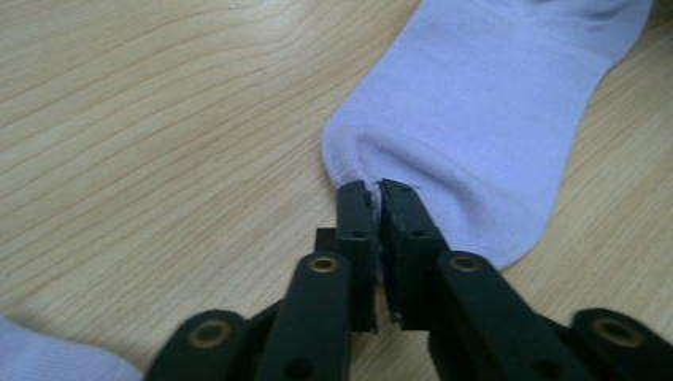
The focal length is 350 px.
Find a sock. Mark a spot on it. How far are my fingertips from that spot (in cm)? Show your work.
Where the fingertips would meet: at (366, 213), depth ≈ 11.4 cm
Sock: at (491, 111), depth ≈ 12.3 cm
Ahead = object depth - fingertip depth = 12.3 - 11.4 = 0.9 cm
Right of the fingertips ≈ 4.6 cm
Down from the fingertips ≈ -3.6 cm
Straight-line distance = √(ahead² + right² + down²) = √(0.9² + 4.6² + (-3.6)²) = 5.9 cm
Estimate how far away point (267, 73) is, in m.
0.14
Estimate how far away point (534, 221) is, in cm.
10.4
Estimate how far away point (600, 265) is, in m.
0.11
